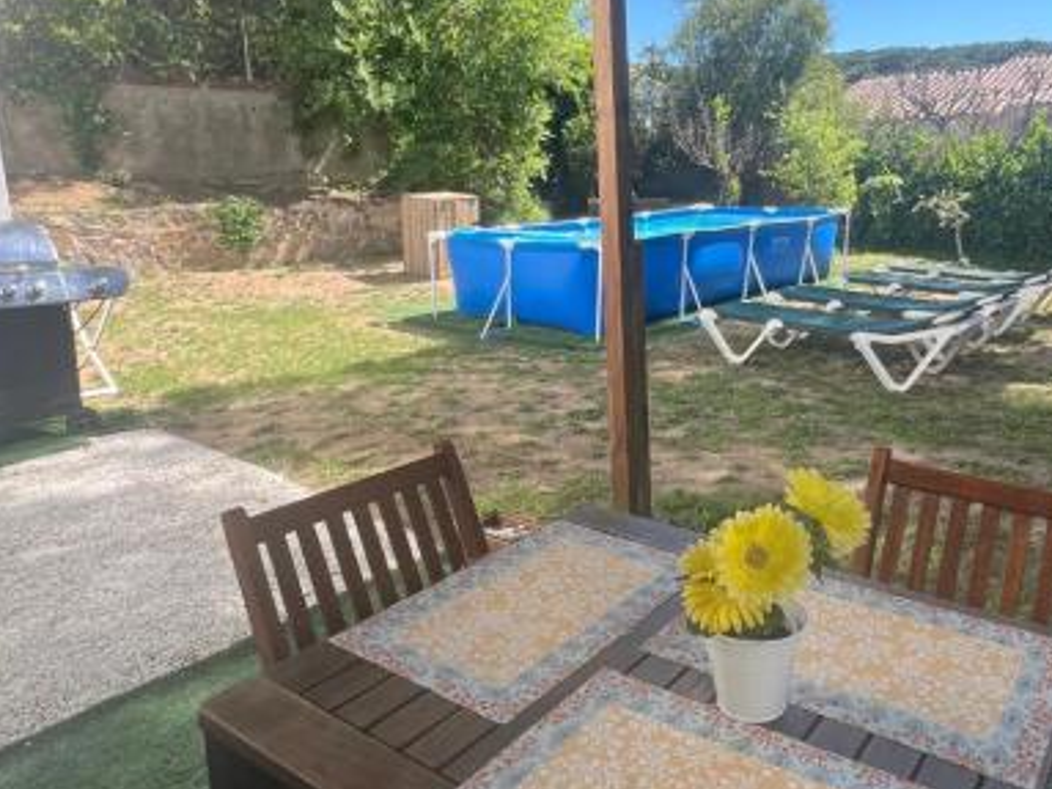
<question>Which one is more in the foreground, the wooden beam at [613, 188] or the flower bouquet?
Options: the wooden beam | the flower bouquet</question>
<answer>the flower bouquet</answer>
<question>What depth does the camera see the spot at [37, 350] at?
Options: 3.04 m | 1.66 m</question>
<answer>3.04 m</answer>
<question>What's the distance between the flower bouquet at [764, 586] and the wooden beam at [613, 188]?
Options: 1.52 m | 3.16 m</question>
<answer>1.52 m</answer>
